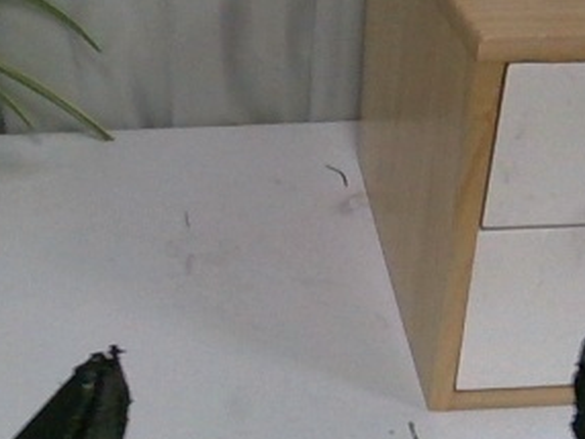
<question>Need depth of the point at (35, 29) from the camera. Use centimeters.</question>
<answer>60.7 cm.</answer>
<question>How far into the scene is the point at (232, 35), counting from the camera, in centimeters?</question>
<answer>It's 62.6 cm away.</answer>
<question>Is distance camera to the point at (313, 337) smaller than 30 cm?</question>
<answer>No.</answer>
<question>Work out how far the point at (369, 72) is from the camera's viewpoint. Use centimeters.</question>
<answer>Maybe 56.2 cm.</answer>
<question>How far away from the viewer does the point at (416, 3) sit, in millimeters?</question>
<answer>Approximately 410 mm.</answer>
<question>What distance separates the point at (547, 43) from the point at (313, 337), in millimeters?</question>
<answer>It comes to 225 mm.</answer>
